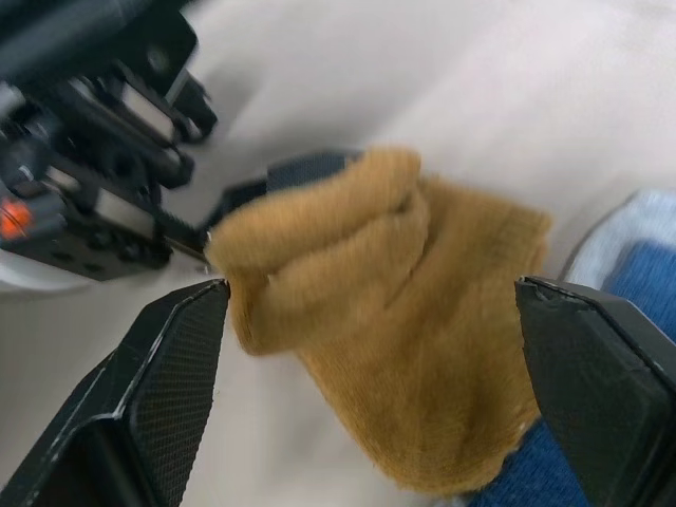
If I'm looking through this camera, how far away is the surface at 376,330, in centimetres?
about 12.7 cm
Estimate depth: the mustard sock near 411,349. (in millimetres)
about 126 mm
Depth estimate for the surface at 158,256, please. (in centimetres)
about 14.0 cm
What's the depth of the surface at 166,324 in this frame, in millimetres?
about 70 mm
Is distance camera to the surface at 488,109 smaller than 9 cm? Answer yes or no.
no
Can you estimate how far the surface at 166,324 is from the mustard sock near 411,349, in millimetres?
about 78 mm
